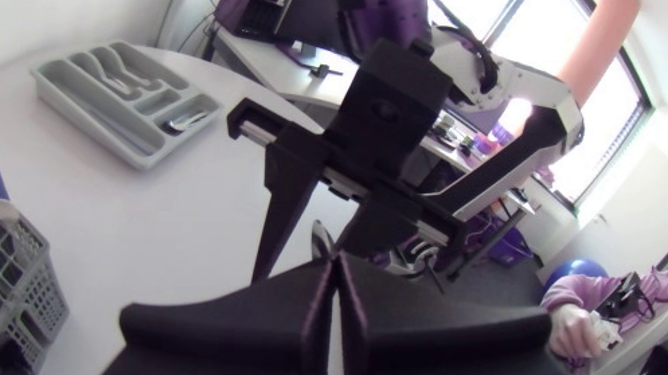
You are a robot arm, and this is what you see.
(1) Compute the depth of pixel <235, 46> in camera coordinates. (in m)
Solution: 1.07 metres
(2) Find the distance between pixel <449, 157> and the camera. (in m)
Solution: 1.42 metres
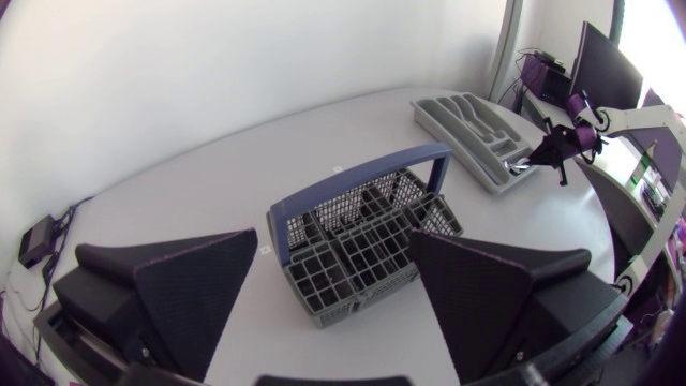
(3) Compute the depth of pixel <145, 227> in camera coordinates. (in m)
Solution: 0.41 metres
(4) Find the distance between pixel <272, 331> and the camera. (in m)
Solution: 0.30 metres
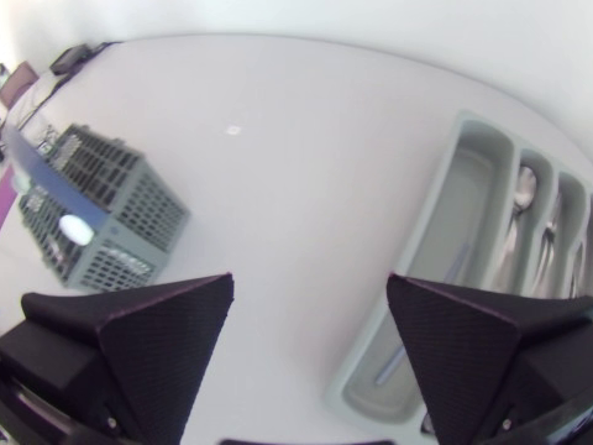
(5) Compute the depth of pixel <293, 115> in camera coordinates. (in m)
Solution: 0.38 metres
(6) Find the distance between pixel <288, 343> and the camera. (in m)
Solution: 0.26 metres
